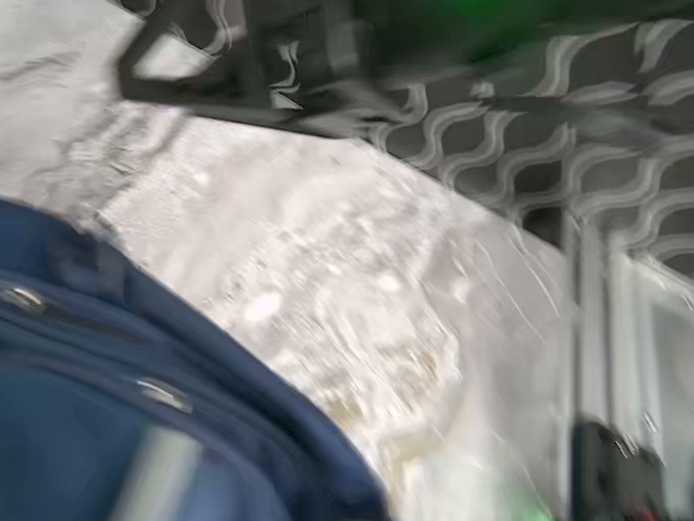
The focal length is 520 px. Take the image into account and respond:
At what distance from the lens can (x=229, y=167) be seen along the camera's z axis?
0.431m

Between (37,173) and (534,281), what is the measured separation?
1.426 ft

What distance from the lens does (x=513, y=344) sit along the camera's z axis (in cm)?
47.0

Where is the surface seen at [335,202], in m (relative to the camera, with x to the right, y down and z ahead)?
(-0.014, -0.047, 0.463)

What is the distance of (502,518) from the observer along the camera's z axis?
38.5 centimetres

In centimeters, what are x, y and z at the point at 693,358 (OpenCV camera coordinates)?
(31.0, 8.6, 56.1)

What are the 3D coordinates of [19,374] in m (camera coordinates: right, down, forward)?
(-0.136, 0.044, 0.195)

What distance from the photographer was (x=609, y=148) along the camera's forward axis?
1.742ft

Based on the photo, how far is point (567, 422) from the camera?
0.456 metres

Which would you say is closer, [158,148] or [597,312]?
[158,148]

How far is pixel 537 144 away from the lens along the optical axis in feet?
1.793

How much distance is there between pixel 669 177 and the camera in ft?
1.756

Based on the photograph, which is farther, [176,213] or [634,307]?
[634,307]

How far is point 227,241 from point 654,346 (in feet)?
1.336

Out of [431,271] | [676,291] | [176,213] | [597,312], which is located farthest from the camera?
[676,291]

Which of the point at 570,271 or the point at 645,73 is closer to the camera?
the point at 645,73

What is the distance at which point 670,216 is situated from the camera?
55.8 centimetres

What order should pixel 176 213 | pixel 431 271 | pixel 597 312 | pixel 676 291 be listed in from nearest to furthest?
pixel 176 213
pixel 431 271
pixel 597 312
pixel 676 291

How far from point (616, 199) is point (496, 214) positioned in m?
0.104

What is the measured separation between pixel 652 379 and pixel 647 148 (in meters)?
0.190

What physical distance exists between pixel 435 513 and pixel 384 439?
5.4cm

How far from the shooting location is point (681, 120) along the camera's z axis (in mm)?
498

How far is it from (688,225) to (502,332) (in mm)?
219
